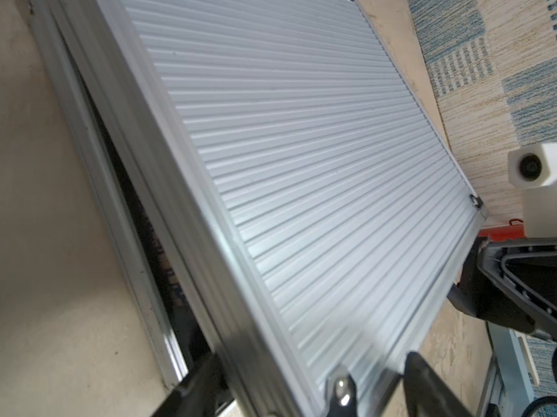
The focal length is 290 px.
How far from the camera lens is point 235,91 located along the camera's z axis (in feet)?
0.332

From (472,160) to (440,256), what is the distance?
50.3cm

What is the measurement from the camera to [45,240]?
138mm

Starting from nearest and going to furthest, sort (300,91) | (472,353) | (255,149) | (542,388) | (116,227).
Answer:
(255,149) < (300,91) < (116,227) < (472,353) < (542,388)

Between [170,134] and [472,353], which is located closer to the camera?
[170,134]

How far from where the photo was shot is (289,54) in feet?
0.424

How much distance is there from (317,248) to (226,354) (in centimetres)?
3.9

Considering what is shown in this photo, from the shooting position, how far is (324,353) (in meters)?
0.083

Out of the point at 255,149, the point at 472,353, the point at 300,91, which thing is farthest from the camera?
the point at 472,353

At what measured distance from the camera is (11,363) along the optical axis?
0.126m

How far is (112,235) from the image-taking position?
15.2 centimetres

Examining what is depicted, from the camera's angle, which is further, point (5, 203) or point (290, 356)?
point (5, 203)

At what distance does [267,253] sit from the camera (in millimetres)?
84

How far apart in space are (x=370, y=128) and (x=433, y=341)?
0.307m

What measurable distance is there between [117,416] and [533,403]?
56.1 centimetres

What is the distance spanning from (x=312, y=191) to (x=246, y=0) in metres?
0.088

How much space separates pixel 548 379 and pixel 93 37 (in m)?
0.822

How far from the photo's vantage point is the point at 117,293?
0.151 meters

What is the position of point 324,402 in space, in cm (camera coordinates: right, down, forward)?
(1.2, 4.7, 7.6)

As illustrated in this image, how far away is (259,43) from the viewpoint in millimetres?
121

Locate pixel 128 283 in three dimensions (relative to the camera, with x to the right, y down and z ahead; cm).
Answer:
(-7.1, 3.4, 15.3)

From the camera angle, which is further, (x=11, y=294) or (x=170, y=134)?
(x=11, y=294)

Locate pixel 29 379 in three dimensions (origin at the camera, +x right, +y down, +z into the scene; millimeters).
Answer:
(-96, 63, 129)
